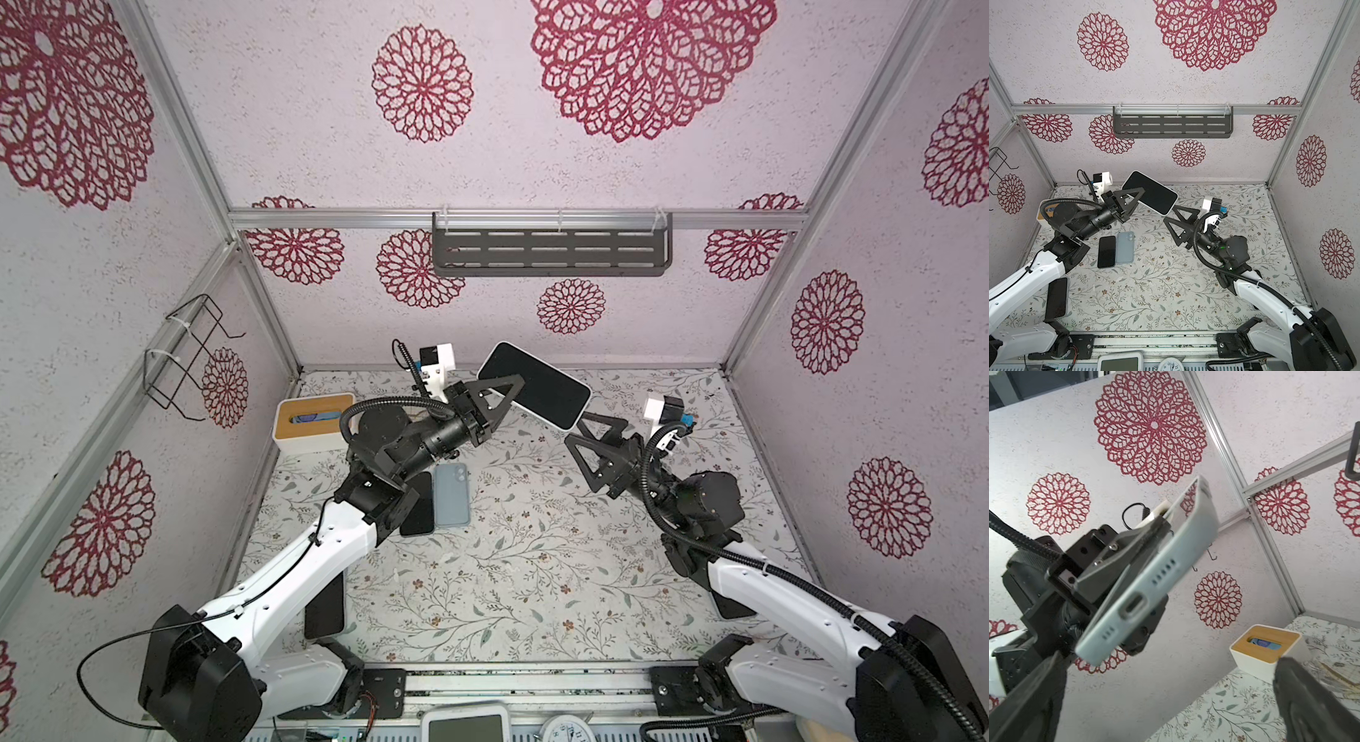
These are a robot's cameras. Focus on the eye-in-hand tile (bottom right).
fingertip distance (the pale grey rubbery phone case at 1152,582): 3.7 centimeters
